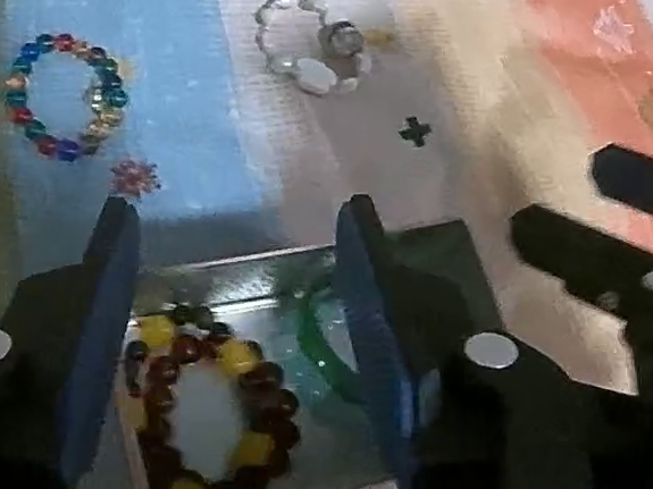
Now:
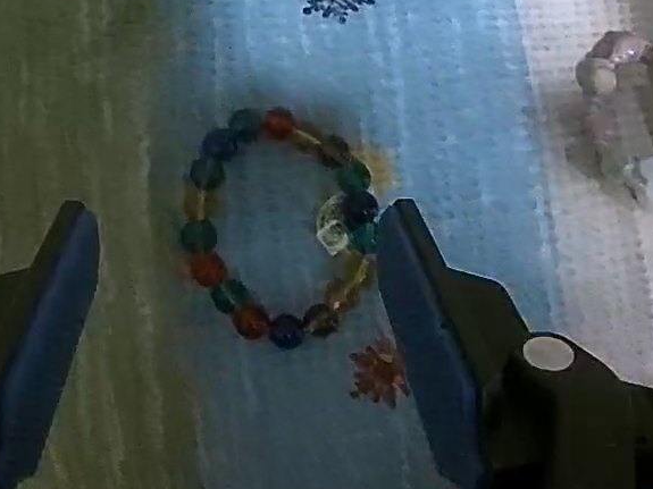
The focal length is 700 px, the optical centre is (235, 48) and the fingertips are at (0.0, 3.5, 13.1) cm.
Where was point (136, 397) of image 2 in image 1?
out of view
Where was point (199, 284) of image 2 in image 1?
[17, 124]
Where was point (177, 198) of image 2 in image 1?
[5, 79]
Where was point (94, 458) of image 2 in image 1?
out of view
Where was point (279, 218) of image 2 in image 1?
[64, 89]
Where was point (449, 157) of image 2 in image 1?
[167, 60]
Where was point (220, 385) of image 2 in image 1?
[30, 183]
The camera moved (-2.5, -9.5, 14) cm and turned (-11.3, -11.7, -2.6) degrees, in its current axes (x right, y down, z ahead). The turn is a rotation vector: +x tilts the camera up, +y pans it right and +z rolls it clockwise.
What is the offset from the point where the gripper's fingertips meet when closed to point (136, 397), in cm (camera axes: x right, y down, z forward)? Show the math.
In image 1: out of view, so can't triangulate
Depth ≈ 17.0 cm
Right of the camera ≈ -2.7 cm
Down from the camera ≈ 9.4 cm
Offset = (right, down, depth) − fingertips = (-2.7, 9.4, 17.0) − (0.0, 3.5, 13.1) = (-2.7, 5.9, 3.9) cm
Between the fingers? no
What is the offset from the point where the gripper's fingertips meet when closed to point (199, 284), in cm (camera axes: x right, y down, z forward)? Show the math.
In image 1: (17, 124)
Lens distortion: small
With the camera's turn undone = (17, 124) rotated by (11.3, 11.7, 2.6) degrees = (167, -22)
Parallax in y = -22 − 284 = -306 px
Pixels from centre = -22 − 48 = -70 px
Depth = (focal length × move down − pixels from centre × move ahead) ÷ parallax = (700 × (-9.5) − (-70) × 14) ÷ (-306) = (-6650 − (-980)) ÷ (-306) = -5670 ÷ (-306) = 18.5 cm
Right of the camera ≈ -1.0 cm
Down from the camera ≈ 6.5 cm
Offset = (right, down, depth) − fingertips = (-1.0, 6.5, 18.5) − (0.0, 3.5, 13.1) = (-1.0, 3.0, 5.4) cm
Between the fingers? no
